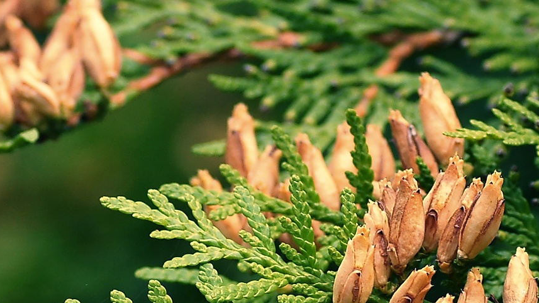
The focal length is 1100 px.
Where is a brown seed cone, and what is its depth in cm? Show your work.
Location: (406, 224)
Opposite edges: (399, 273), (412, 174)
Span in pixels = √((412 - 399)² + (273 - 174)²) = 100 px
Physical span ≈ 1.1 cm
Depth = focal length × physical span / span in pixels = 1100 × 1.1 / 100 = 12.1 cm
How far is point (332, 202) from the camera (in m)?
0.140
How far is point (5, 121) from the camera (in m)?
0.154
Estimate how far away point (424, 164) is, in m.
0.132
